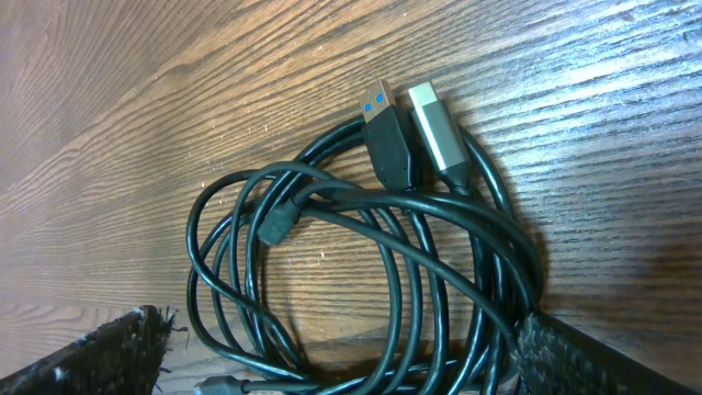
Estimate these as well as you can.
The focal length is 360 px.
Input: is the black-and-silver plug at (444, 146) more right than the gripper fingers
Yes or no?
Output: Yes
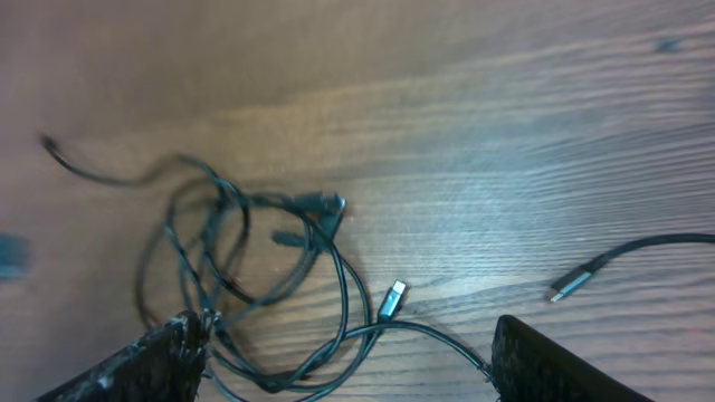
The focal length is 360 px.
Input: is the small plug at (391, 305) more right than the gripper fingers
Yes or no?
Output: Yes
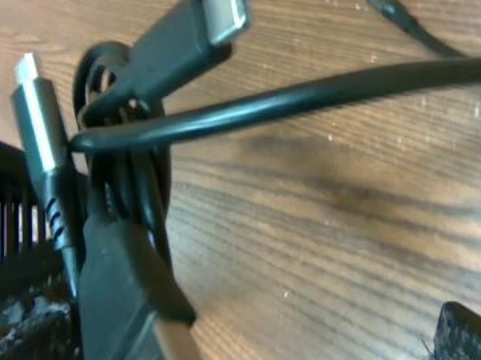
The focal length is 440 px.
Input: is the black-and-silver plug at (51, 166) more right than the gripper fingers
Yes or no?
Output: No
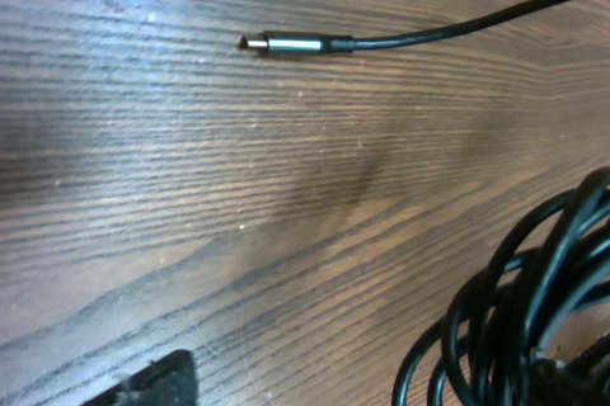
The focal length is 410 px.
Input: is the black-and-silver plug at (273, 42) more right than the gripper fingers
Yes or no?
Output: No
